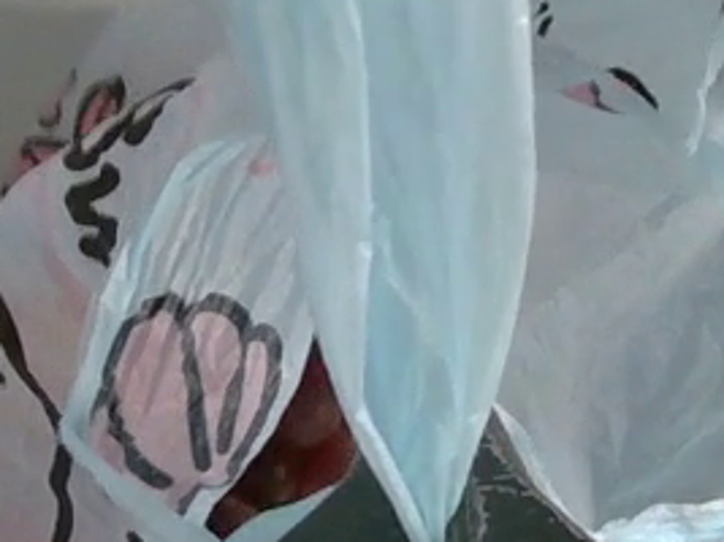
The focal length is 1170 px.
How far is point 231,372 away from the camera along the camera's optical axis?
0.19m

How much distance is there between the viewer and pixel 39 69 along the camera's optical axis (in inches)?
17.04

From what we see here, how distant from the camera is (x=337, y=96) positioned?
0.10 meters

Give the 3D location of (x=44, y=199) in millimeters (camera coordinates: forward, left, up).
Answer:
(255, 67, 15)

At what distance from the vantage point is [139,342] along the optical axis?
193 mm

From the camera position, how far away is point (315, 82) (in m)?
0.10

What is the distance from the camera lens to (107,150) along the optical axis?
0.24m

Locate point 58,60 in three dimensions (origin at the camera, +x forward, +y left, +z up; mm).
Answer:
(436, 110, 77)

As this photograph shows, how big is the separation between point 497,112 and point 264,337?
9.9 cm

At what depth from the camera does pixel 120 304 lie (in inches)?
7.61

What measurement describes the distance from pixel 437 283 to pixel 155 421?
0.10 m

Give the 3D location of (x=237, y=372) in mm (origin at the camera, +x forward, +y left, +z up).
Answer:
(193, 20, -17)

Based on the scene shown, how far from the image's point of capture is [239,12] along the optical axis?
99 millimetres

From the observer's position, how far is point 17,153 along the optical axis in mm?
422
